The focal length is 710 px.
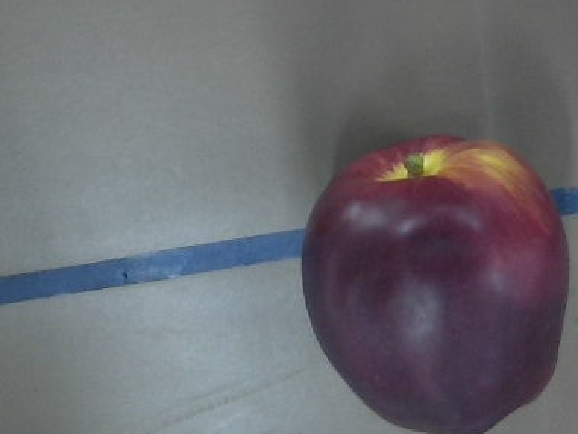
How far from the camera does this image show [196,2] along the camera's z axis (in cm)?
22.8

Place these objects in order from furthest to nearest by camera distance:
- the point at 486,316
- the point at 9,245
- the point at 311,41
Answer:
the point at 9,245 → the point at 311,41 → the point at 486,316

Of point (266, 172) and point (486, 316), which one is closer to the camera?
point (486, 316)

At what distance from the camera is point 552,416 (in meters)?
0.257

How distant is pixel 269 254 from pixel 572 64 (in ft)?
0.394

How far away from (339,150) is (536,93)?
6.8 cm

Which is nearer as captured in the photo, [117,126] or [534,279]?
[534,279]

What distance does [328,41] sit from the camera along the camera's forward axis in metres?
0.229

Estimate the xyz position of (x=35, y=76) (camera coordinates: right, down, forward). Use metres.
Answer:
(-0.083, -0.046, 0.235)

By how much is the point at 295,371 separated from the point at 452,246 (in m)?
0.101

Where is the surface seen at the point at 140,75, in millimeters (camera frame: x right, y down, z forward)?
(-49, -47, 234)

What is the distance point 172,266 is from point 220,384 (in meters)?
0.048

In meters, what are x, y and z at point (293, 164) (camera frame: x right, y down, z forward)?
(0.002, -0.018, 0.239)

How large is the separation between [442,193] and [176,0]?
0.110 metres

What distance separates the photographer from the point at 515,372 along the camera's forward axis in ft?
0.611

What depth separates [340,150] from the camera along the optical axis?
237mm

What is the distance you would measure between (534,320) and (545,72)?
0.090 meters

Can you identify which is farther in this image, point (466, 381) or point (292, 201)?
point (292, 201)

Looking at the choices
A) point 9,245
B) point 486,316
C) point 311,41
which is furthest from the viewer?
point 9,245

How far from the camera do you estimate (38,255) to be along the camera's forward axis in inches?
9.83

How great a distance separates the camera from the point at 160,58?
232 millimetres

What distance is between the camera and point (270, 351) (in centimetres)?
25.5

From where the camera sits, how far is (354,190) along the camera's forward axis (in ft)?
0.624
